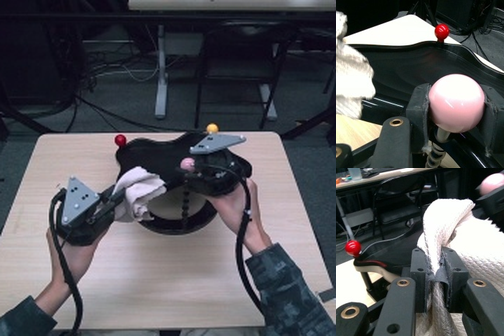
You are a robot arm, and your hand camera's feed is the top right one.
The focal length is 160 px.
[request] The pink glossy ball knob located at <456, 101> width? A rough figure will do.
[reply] Approximately 3 cm
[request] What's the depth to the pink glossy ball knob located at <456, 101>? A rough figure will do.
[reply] Approximately 8 cm
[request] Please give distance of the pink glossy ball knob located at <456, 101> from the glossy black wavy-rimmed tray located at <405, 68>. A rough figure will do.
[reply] Approximately 16 cm
